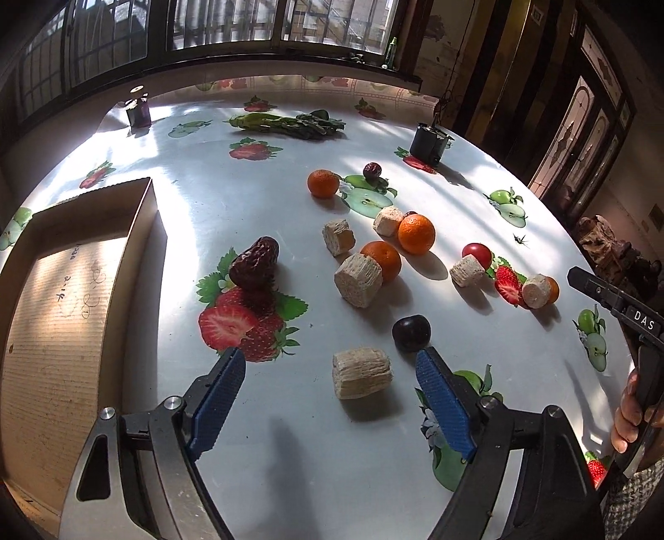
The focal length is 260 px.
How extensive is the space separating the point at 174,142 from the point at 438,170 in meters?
0.444

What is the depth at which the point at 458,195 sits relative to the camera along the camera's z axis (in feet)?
1.090

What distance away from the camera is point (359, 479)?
0.360 ft

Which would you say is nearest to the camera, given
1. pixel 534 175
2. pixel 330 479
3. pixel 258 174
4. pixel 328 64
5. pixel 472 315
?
pixel 330 479

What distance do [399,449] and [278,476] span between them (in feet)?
0.235

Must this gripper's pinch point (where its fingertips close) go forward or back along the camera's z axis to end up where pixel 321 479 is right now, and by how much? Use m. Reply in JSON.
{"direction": "back", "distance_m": 0.023}

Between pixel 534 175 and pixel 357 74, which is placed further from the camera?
pixel 534 175

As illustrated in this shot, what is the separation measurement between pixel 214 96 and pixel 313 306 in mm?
592

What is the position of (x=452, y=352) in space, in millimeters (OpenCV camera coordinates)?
(91, 54, 170)

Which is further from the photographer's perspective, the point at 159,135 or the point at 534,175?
the point at 534,175

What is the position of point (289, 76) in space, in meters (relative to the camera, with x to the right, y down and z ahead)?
(-0.097, -0.480, 0.456)

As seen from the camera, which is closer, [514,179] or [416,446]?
[416,446]

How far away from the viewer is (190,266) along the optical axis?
17.8cm

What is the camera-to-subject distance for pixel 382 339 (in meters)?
0.168

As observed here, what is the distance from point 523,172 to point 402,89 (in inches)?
82.12

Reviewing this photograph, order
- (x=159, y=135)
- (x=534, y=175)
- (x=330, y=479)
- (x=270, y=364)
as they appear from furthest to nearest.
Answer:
(x=534, y=175), (x=159, y=135), (x=270, y=364), (x=330, y=479)

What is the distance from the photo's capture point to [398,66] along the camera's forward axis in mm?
939

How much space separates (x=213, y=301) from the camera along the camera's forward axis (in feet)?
0.539

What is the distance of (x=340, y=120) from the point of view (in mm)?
456

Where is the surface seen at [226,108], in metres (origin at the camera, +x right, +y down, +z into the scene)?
(-0.234, -0.385, 0.444)

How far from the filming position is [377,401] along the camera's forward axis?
141 millimetres

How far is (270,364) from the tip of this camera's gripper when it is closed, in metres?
0.042

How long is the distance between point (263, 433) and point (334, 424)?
0.133 feet

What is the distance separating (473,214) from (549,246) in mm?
148

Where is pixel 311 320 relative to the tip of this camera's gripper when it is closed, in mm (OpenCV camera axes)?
(-13, -8, 39)

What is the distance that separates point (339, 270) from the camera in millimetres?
172

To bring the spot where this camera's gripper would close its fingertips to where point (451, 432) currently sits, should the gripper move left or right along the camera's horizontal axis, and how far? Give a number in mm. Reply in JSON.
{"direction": "right", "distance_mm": 42}
